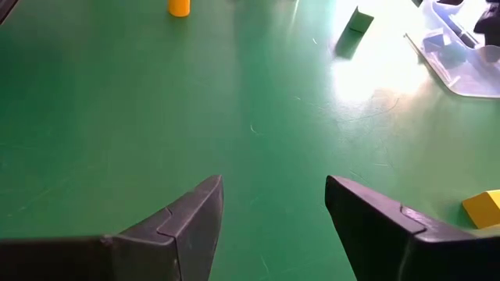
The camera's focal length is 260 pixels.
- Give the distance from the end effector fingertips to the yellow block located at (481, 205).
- It's 26.9 cm.
